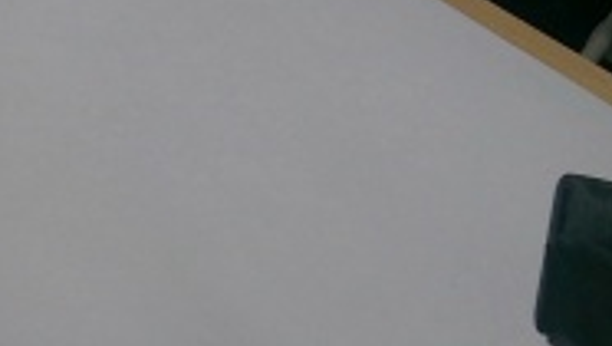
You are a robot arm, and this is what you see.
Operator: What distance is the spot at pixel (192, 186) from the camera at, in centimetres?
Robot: Approximately 24.9cm.
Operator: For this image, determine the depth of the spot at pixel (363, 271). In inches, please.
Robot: I'd say 9.9in.
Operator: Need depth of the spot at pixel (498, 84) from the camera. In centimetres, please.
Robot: About 39.5cm.
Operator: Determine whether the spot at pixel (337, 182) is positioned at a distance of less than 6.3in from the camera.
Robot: No.
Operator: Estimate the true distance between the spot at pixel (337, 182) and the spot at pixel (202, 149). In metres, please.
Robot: I get 0.054m.
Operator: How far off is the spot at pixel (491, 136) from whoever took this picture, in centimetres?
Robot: Its depth is about 35.2cm.
